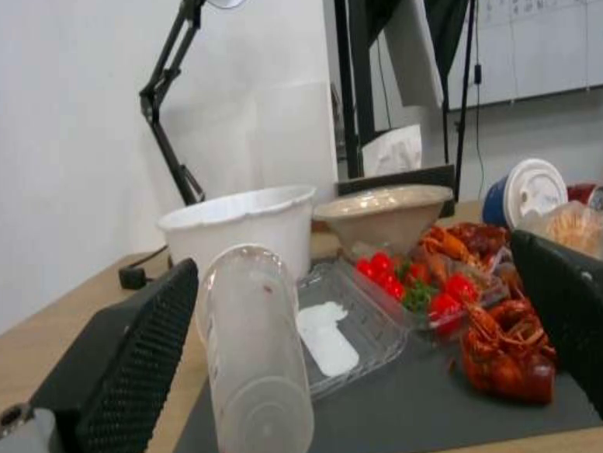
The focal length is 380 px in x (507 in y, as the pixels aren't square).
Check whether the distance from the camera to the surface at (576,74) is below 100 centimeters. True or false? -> false
